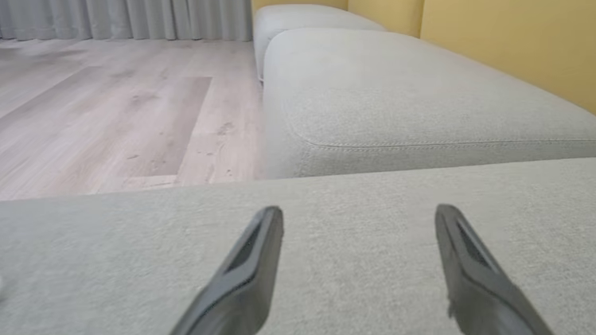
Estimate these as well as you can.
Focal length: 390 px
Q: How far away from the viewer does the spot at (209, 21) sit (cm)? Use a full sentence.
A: The spot at (209, 21) appears at a camera distance of 343.1 cm.
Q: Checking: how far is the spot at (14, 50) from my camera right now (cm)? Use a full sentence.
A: The range from the camera to the spot at (14, 50) is 289.5 cm.
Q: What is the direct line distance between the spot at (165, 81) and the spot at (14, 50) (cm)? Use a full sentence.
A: The segment joining the spot at (165, 81) and the spot at (14, 50) has a length of 145.8 cm.
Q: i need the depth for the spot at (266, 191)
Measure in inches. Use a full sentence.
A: The camera is separated from the spot at (266, 191) by 12.3 in.
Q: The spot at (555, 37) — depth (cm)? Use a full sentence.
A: Relative to the camera, the spot at (555, 37) sits at a depth of 78.8 cm.
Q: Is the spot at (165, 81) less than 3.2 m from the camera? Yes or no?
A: yes
